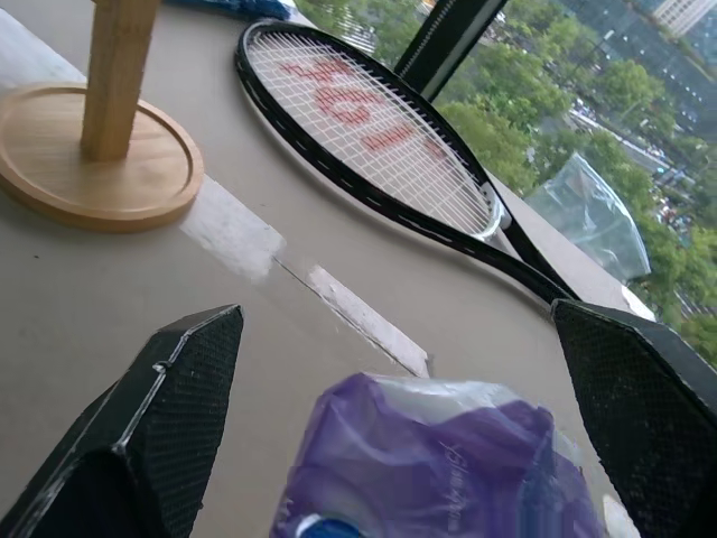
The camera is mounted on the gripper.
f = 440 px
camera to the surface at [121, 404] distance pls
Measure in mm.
63 mm
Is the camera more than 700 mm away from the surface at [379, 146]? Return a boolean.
false
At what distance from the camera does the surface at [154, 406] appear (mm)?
64 mm
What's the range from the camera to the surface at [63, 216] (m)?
0.22 m
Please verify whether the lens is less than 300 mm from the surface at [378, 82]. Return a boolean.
false
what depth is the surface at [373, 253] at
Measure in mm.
345 mm
